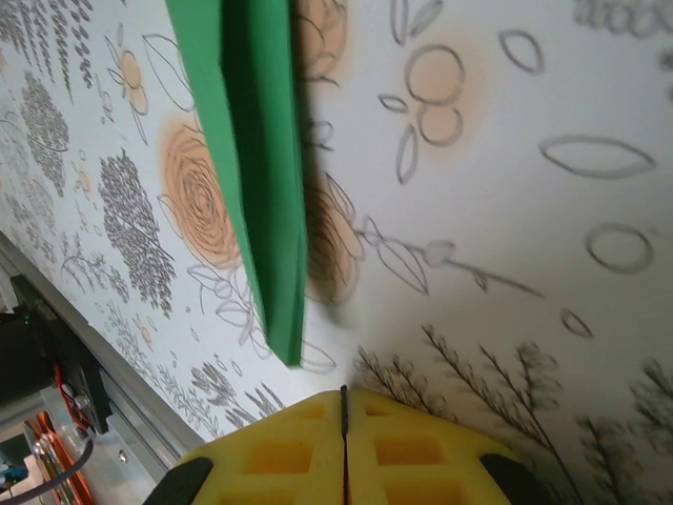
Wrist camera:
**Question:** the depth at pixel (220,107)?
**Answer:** Approximately 80 millimeters.

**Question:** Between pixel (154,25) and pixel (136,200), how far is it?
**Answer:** Approximately 62 millimeters.

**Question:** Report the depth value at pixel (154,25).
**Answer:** Approximately 101 millimeters.

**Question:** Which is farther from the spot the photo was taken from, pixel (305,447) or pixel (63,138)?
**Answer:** Pixel (63,138).

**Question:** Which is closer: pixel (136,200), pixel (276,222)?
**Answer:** Pixel (276,222).

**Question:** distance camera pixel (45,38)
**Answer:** Approximately 155 millimeters.

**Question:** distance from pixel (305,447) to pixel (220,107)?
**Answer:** Approximately 65 millimeters.

